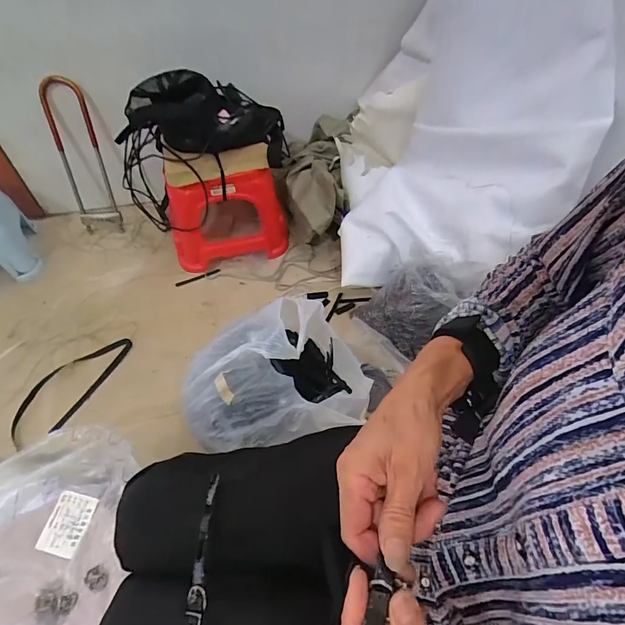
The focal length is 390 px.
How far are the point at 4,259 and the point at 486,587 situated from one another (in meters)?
1.260

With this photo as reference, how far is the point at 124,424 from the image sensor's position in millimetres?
835

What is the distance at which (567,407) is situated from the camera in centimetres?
19.7

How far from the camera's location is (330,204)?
1054 millimetres

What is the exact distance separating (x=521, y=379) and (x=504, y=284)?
0.136m

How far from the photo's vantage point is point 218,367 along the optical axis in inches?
25.80

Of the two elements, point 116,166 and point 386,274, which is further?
point 116,166

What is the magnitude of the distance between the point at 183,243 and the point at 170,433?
49.1 cm

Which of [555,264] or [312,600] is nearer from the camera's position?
[555,264]

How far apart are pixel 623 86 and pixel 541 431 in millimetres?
817

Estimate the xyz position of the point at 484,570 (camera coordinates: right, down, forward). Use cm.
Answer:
(12.1, 18.2, 27.6)

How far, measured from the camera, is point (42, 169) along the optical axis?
1109 mm

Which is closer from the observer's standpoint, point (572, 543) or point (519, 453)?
point (572, 543)

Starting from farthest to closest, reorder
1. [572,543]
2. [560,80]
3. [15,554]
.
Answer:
[560,80] → [15,554] → [572,543]

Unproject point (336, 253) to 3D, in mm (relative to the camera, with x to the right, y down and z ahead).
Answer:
(71, -174, 1168)

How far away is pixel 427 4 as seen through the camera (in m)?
1.039

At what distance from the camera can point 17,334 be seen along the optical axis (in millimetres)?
964

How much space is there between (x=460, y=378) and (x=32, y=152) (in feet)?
4.160

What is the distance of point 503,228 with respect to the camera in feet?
2.734

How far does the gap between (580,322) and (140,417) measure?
844mm

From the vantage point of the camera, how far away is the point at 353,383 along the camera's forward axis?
0.772m

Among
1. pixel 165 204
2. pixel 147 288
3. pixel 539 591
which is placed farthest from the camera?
pixel 165 204

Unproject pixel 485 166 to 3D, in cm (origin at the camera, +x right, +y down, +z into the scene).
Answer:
(39.8, -33.5, 90.2)
